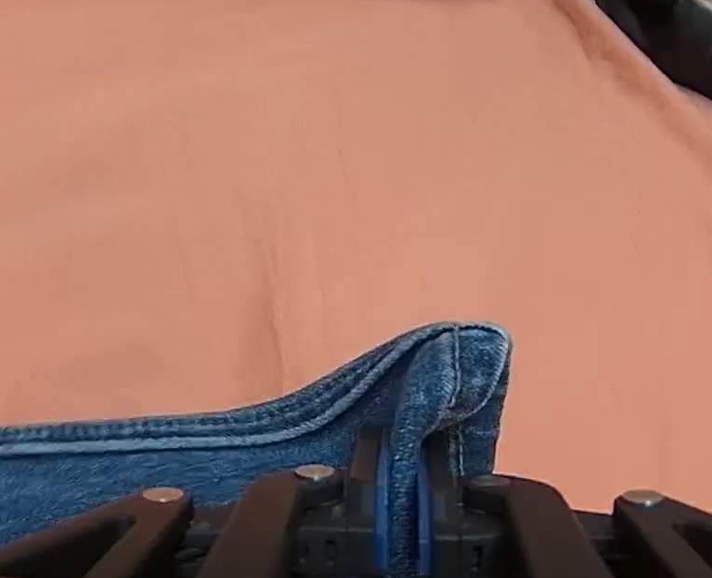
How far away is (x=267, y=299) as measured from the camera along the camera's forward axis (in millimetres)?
276

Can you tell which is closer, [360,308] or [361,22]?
[360,308]

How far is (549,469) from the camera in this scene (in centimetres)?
23.6

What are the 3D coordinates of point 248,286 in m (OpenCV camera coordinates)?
(-0.043, -0.001, 0.278)

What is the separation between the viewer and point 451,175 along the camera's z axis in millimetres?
358

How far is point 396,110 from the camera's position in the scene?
0.398m

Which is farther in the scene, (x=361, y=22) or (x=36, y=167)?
(x=361, y=22)

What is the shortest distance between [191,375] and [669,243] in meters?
0.258

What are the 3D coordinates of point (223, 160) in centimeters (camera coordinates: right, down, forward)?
(-6.6, -6.3, 33.4)

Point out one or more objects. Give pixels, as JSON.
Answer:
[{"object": "bunched leg hem", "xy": [452, 377]}]

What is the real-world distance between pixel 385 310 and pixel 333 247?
0.137ft

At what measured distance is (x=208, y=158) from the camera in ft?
1.088

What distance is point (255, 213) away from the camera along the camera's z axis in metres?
0.311

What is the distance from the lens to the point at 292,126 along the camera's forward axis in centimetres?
36.6

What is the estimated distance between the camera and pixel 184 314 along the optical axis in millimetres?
263

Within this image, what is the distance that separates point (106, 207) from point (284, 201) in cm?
8.2

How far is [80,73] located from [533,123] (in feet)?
0.907

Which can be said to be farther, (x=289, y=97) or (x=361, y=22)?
(x=361, y=22)
